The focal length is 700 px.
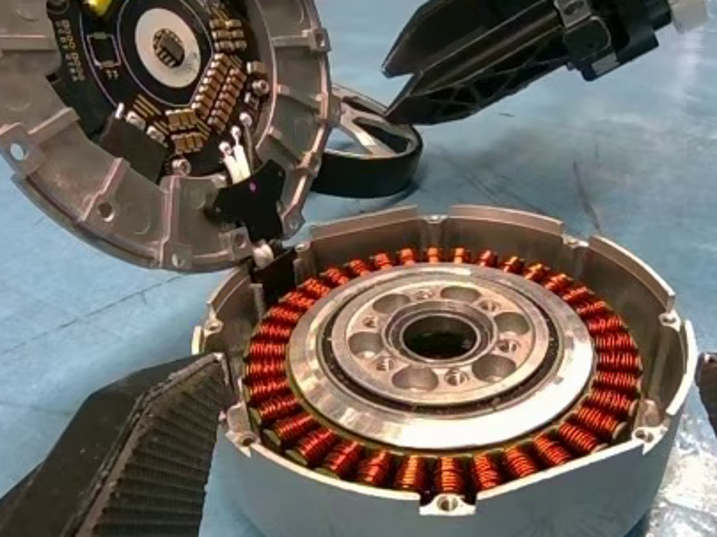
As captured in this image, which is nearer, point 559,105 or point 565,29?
point 565,29

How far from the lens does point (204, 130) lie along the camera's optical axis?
15.6cm

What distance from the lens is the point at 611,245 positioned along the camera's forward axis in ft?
0.502

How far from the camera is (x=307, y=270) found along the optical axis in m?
0.168

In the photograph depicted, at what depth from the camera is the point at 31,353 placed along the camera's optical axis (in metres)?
0.186

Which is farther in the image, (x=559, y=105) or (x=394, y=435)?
(x=559, y=105)

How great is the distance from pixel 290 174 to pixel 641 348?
89 mm

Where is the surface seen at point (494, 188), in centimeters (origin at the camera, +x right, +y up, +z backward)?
(5.1, 3.0, -26.3)

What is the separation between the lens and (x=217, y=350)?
0.460 ft

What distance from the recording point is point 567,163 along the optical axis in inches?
11.01

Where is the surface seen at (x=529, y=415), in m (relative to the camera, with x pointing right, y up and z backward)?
(0.030, -0.026, -0.118)

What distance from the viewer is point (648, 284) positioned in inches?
5.62

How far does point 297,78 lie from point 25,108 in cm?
7.0

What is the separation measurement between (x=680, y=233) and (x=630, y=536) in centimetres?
13.2

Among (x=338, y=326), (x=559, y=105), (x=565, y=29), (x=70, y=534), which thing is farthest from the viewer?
(x=559, y=105)

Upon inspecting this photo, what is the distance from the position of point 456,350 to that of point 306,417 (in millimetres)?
39

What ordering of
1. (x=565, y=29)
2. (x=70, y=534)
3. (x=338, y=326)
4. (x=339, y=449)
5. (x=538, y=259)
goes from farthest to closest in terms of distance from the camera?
(x=565, y=29) > (x=538, y=259) > (x=338, y=326) > (x=339, y=449) > (x=70, y=534)

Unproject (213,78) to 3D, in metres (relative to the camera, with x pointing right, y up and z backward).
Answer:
(-0.031, 0.041, -0.158)

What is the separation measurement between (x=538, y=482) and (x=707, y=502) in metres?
0.057

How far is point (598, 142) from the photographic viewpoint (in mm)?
299

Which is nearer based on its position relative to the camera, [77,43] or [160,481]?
[160,481]

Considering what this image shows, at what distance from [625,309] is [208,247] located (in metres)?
0.090

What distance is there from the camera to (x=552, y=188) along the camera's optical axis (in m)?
0.260
